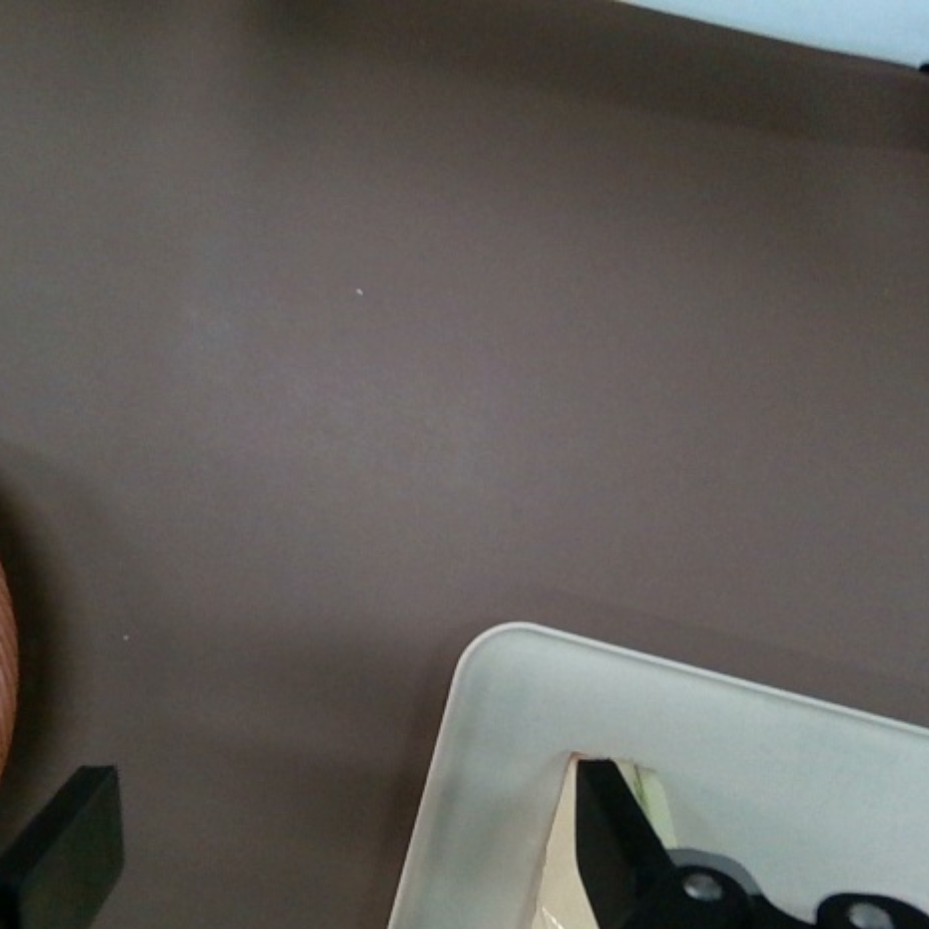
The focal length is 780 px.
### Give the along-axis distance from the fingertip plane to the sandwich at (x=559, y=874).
about 8.0 inches

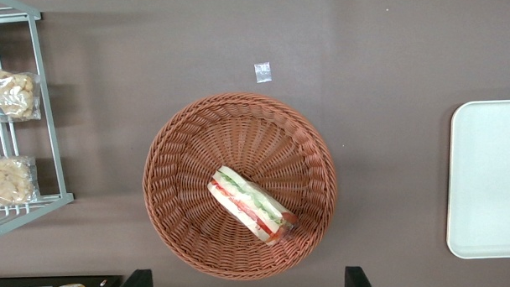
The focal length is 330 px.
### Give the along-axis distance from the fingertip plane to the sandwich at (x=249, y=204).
about 11.5 inches

